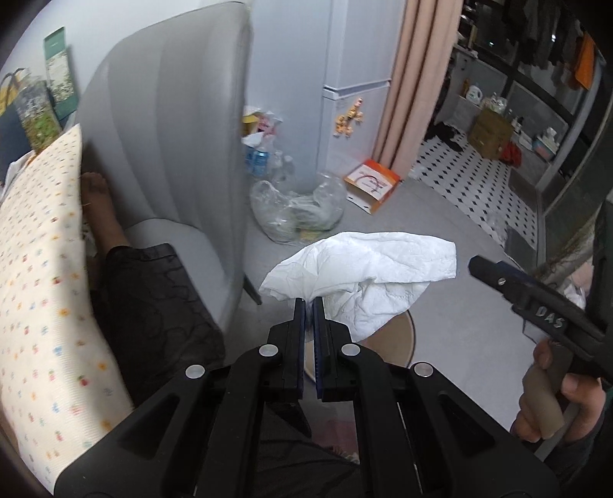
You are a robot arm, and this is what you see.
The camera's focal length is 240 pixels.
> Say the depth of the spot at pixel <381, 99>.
About 0.899 m.
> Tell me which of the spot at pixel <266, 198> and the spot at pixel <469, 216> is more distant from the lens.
The spot at pixel <469, 216>.
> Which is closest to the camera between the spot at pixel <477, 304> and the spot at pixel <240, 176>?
The spot at pixel <240, 176>.
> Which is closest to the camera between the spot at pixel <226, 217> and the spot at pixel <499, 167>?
The spot at pixel <226, 217>.
